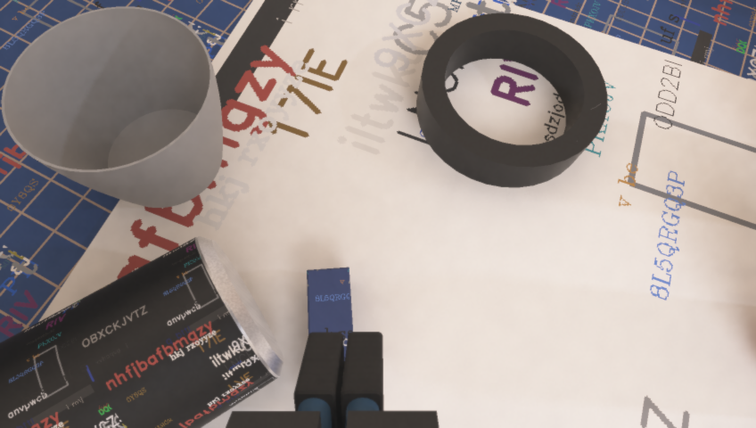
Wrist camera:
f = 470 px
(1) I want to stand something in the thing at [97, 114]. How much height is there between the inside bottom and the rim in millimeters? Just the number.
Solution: 61
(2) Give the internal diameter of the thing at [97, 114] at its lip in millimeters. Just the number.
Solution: 82
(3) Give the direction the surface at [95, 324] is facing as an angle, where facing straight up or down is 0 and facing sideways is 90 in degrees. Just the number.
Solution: 18
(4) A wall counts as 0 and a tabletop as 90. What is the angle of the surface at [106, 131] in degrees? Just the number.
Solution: 15
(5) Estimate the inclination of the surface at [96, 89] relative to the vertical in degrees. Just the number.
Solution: 12
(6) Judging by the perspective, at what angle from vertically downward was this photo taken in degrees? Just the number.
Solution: 22
